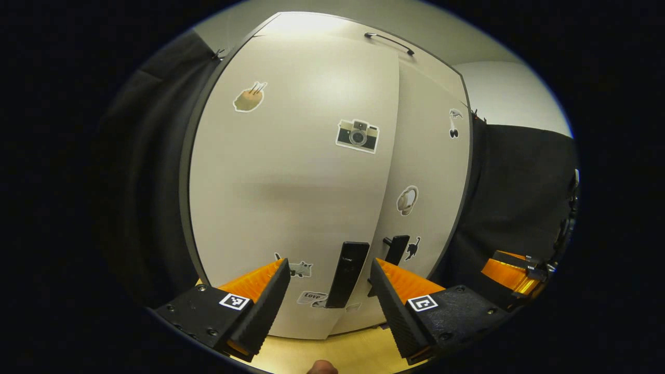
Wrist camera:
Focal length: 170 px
range to the point at x=433, y=296: 6cm
viewer distance to the point at x=233, y=297: 6cm
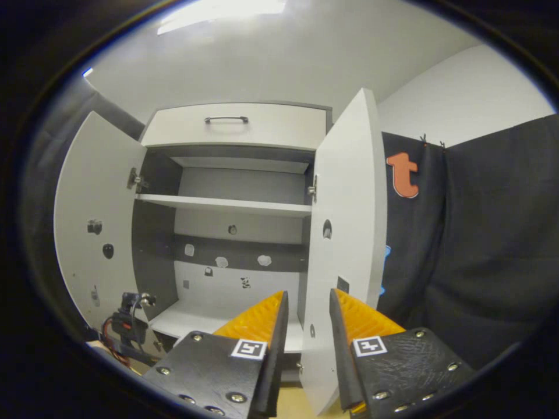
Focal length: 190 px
range to the point at x=328, y=273: 26cm
viewer distance to the point at x=215, y=248: 66cm
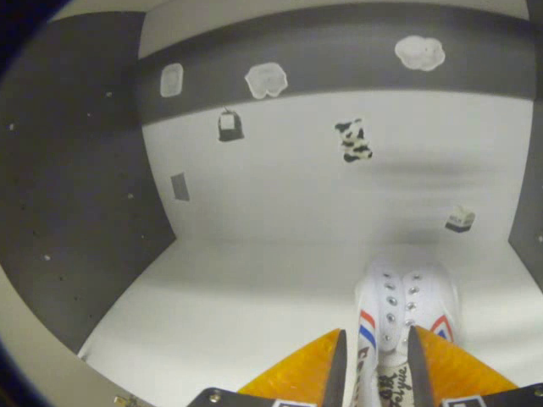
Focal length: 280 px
range to the point at x=503, y=61: 16cm
viewer distance to the point at x=418, y=110: 23cm
